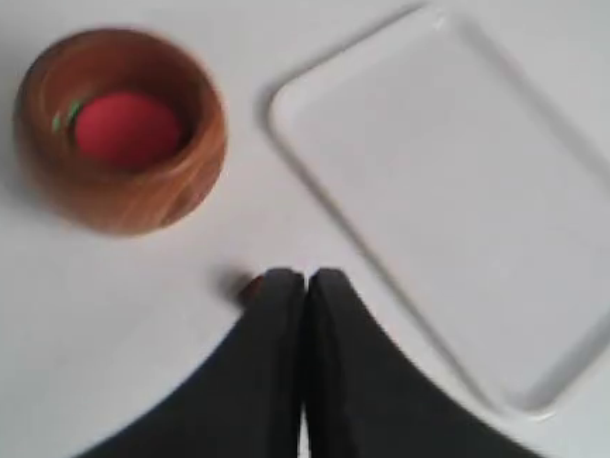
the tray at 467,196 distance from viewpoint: 19.3 inches.
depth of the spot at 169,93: 13.8 inches.
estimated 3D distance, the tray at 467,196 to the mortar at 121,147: 10.0 inches.
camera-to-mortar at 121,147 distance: 13.5 inches.
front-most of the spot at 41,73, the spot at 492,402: The spot at 41,73.
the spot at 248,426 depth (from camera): 2.8 inches.
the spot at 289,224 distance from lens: 17.6 inches.
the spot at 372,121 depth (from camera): 19.4 inches.
